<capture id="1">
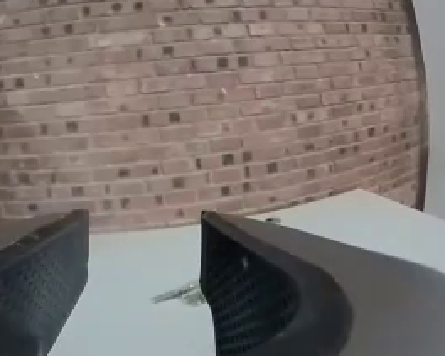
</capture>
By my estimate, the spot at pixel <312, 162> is forty-three inches from the camera.
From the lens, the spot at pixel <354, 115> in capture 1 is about forty-four inches away.
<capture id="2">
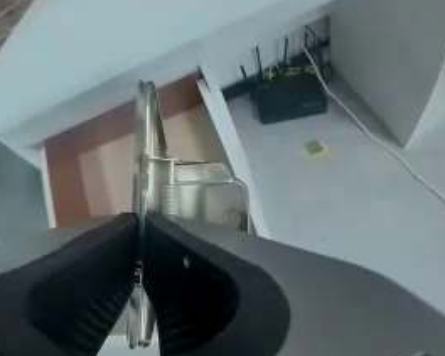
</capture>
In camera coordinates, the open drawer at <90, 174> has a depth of seventeen inches.
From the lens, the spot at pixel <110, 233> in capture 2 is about four inches away.
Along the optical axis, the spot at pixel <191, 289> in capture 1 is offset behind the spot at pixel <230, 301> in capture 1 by twenty-two inches.
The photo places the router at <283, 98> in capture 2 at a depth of thirty-seven inches.
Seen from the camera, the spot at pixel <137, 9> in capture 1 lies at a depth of twenty-eight inches.
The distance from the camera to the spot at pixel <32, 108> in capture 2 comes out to eight inches.
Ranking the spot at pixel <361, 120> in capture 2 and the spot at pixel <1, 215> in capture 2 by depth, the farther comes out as the spot at pixel <361, 120> in capture 2.
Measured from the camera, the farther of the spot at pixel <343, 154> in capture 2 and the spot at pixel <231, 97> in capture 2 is the spot at pixel <231, 97> in capture 2.
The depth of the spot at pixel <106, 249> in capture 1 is thirty-one inches.
